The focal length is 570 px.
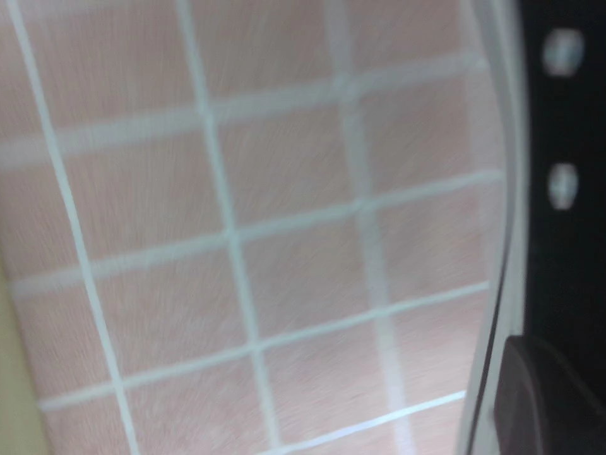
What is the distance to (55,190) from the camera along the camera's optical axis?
0.588ft

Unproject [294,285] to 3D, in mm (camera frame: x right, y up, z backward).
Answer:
(-3, -20, -195)

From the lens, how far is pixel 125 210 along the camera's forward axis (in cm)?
18.4

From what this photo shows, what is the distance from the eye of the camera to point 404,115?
0.190 m

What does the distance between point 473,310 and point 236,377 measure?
0.289ft

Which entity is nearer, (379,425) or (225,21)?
(225,21)

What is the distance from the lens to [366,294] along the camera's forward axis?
0.199 m

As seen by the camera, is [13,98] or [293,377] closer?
[13,98]

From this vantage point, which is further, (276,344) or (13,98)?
(276,344)

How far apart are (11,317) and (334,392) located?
0.356 feet

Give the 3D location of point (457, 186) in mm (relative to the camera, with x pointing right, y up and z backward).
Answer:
(54, 14, -197)

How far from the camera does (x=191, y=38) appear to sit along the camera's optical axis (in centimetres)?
17.7

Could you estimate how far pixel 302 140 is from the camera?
0.613ft

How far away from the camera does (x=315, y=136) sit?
0.187m

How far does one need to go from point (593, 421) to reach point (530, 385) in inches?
0.46

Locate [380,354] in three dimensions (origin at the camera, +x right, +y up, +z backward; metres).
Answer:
(0.028, -0.046, -0.203)

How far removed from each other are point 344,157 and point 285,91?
0.029 meters

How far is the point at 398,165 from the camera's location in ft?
0.634

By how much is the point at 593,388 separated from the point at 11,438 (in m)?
0.162

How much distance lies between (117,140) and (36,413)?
9.2 centimetres

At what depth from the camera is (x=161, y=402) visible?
0.641 feet
